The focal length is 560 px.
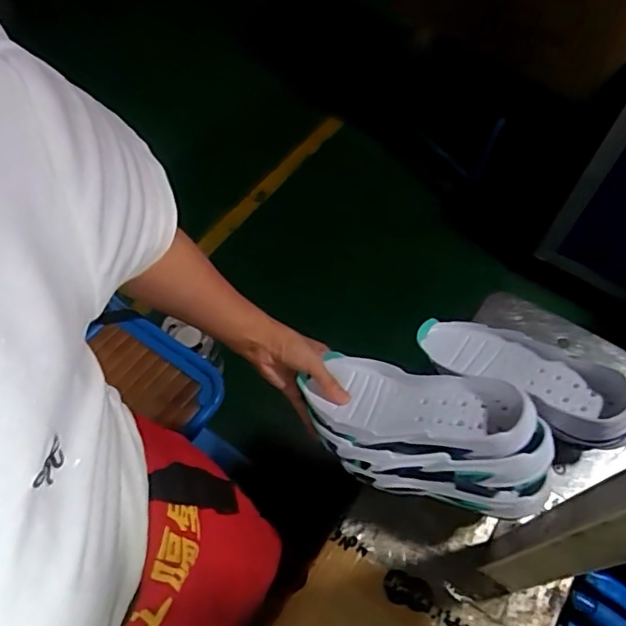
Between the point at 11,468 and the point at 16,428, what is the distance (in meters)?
0.014

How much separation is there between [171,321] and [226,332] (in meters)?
0.534

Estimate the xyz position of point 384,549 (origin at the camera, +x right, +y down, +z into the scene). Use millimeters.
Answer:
(78, 261, 612)

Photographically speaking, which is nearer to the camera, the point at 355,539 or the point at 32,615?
the point at 32,615

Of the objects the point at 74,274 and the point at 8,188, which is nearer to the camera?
the point at 8,188

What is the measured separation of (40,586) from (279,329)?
41.1 centimetres

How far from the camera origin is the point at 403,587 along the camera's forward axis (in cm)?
59.0

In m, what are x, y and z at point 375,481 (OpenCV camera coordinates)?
(0.063, 0.170, 0.560)

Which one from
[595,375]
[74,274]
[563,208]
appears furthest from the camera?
[563,208]

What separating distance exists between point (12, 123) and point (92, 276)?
64 millimetres

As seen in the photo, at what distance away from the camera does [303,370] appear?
0.606 metres

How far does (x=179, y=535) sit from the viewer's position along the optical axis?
41.4 cm

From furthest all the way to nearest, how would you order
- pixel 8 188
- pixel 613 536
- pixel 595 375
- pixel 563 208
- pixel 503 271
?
pixel 503 271 → pixel 563 208 → pixel 595 375 → pixel 613 536 → pixel 8 188

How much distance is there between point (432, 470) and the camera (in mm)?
524

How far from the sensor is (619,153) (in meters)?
1.323

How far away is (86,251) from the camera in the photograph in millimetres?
216

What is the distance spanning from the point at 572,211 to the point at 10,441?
156.6 cm

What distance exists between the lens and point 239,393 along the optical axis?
1.297 m

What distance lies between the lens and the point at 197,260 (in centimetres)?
51.9

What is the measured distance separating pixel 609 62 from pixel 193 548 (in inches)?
58.40

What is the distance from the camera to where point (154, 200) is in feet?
0.819

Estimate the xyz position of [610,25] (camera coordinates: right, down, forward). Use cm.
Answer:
(67.8, -65.4, 126.5)

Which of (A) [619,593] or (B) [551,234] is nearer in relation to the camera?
(A) [619,593]
